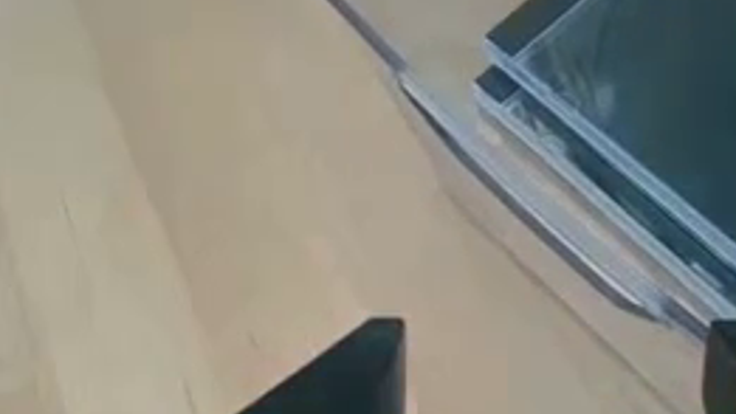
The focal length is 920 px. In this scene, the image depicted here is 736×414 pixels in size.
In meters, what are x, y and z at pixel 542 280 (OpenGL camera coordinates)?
(0.053, -0.022, -0.270)

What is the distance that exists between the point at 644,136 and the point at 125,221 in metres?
0.17

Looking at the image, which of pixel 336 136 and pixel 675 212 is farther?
pixel 336 136

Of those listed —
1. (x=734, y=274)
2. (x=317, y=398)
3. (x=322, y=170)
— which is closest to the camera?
(x=317, y=398)

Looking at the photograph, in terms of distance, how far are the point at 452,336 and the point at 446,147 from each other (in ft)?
0.21

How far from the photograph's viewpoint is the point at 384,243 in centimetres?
28.6

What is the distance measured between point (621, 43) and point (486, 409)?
0.391ft

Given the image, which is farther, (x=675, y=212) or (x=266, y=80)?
(x=266, y=80)

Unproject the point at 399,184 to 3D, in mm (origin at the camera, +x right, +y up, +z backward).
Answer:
(11, 7, -294)

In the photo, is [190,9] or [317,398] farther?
[190,9]

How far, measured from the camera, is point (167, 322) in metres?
0.29

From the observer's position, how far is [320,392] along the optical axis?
0.09 metres

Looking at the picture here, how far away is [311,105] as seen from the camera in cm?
31.5

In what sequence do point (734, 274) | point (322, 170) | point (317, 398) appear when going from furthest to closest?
point (322, 170), point (734, 274), point (317, 398)

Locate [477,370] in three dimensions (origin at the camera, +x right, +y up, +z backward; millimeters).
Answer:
(32, -48, -262)

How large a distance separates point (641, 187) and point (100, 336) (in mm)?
173

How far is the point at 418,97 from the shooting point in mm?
307

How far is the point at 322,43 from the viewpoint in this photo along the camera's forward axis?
0.33 m

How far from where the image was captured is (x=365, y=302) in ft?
0.92

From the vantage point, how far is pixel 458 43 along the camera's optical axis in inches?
12.35

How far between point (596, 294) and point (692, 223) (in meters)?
0.04

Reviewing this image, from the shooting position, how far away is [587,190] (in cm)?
27.5

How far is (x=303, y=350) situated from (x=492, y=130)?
0.09 m
